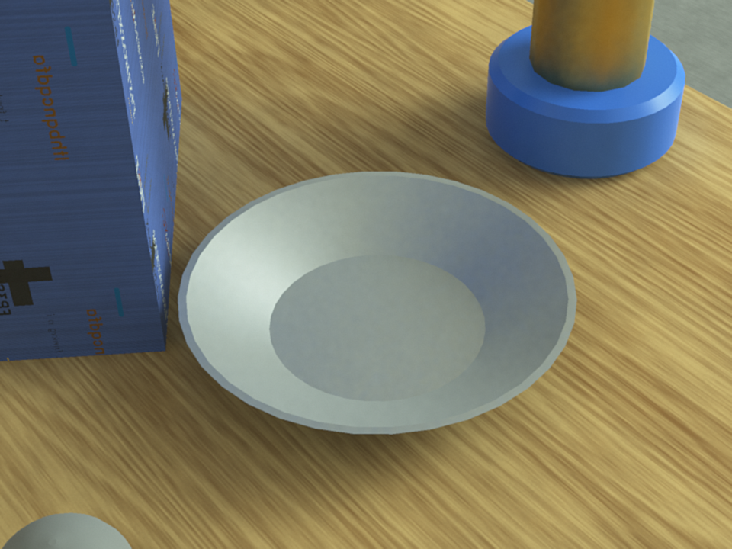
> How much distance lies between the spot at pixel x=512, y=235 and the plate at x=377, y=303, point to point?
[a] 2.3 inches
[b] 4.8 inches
[a] 2.3 inches
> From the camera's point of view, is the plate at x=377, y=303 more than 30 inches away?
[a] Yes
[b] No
[b] No
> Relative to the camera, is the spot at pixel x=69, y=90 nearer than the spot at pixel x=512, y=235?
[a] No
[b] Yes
[b] Yes
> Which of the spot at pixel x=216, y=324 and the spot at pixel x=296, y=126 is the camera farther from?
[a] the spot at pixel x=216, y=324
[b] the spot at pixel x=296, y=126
[b] the spot at pixel x=296, y=126
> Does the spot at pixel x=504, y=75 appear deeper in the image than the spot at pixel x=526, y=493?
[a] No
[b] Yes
[b] Yes
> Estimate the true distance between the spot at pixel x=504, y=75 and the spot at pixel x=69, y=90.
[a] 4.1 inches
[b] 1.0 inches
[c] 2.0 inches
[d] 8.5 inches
[d] 8.5 inches
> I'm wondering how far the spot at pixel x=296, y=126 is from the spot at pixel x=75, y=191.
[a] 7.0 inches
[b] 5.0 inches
[a] 7.0 inches
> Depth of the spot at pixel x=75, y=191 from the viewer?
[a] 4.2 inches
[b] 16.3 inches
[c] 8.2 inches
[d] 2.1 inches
[b] 16.3 inches
